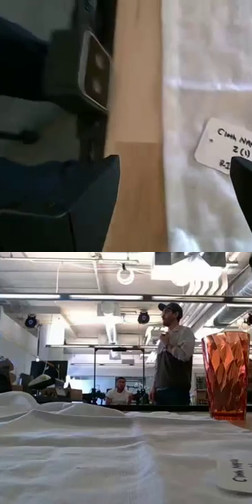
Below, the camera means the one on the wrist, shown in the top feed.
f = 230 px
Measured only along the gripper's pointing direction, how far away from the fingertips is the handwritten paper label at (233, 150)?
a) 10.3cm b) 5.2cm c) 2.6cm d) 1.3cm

b)

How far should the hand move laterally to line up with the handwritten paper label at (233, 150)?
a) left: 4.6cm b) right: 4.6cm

b)

